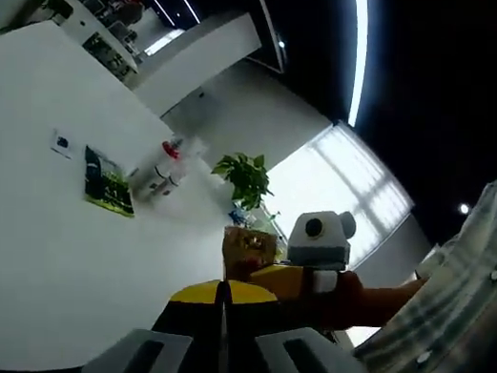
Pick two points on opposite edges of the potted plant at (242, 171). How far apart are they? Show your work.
Physical size ≈ 33.5 cm
Opposite edges: (231, 155), (261, 197)
Size in pixels = √((261 − 231)² + (197 − 155)²) = 52 px
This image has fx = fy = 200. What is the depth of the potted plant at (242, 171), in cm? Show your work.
Distance = focal length × physical size / size in pixels = 200 × 33.5 / 52 = 128.8 cm
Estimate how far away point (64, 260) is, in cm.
17.3
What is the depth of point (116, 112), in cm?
61.5
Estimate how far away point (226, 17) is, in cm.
229.9
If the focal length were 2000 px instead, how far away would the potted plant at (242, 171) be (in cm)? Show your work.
Distance = focal length × physical size / size in pixels = 2000 × 33.5 / 52 = 1288.5 cm
